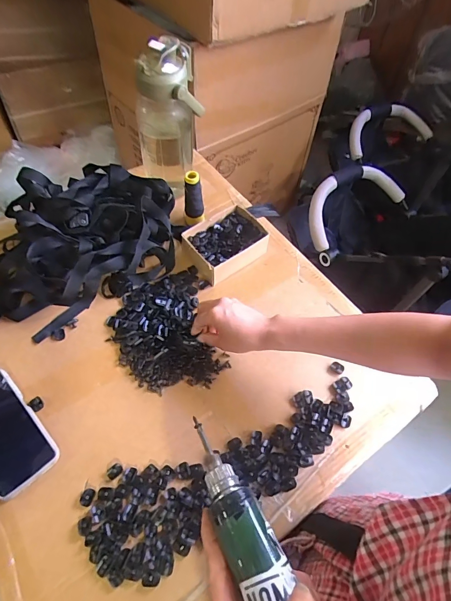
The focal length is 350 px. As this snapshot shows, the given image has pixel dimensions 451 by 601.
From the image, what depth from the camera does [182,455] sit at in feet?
1.51

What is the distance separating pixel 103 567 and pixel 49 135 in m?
1.91

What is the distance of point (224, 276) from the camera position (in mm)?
621

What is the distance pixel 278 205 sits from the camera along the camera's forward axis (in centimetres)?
178.7

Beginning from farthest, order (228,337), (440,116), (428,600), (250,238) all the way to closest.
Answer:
(440,116), (250,238), (228,337), (428,600)

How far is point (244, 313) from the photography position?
0.49 m

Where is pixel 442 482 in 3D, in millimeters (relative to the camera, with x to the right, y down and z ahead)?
(734, 616, 1200)

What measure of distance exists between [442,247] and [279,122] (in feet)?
2.49

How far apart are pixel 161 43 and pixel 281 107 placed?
91.5 cm

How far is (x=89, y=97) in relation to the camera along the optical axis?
1608 mm

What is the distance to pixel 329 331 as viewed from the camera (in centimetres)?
44.1

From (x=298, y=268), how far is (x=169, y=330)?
26.0 centimetres

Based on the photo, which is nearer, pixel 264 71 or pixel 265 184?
pixel 264 71

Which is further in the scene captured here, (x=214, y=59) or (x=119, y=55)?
(x=119, y=55)

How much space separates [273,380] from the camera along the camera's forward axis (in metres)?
0.54

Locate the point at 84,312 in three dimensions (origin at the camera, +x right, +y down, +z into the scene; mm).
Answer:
(-230, 19, 577)

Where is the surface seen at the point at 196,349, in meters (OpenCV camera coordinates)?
(-0.045, 0.076, 0.545)

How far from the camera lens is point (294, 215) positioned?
134.2 centimetres

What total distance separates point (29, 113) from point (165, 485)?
183.5 centimetres

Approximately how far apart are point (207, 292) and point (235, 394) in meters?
0.18

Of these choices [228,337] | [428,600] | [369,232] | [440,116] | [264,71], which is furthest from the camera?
[440,116]

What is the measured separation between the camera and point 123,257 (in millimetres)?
582

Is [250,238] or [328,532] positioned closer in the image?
[328,532]
